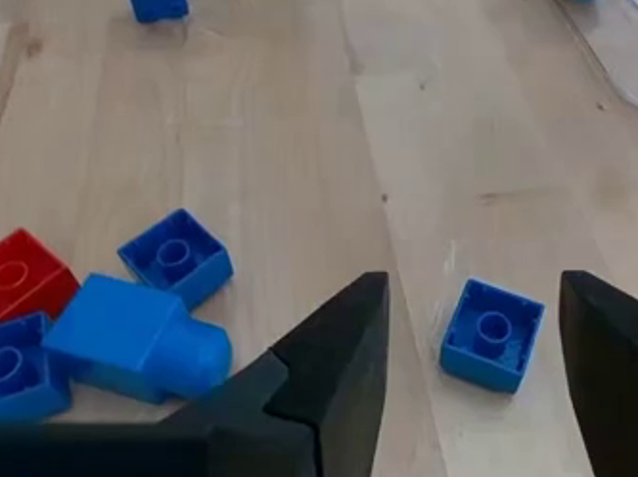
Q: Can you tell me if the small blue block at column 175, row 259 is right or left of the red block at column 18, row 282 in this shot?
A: right
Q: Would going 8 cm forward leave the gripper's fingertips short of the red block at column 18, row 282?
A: yes
